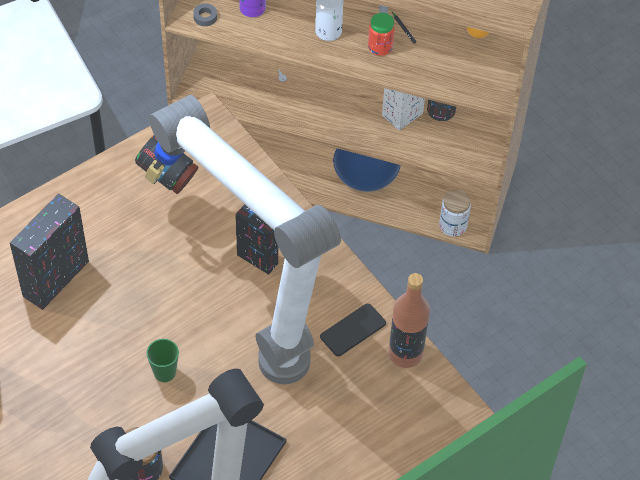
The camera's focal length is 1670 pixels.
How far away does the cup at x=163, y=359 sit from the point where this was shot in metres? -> 3.58 m or so.
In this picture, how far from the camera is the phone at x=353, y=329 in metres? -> It's roughly 3.64 m from the lens.
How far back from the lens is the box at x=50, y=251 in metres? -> Around 3.54 m.
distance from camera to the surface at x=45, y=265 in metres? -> Close to 3.56 m.
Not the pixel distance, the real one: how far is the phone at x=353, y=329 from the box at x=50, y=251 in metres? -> Around 0.68 m.
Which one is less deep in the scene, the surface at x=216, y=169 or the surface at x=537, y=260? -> Looks like the surface at x=216, y=169.
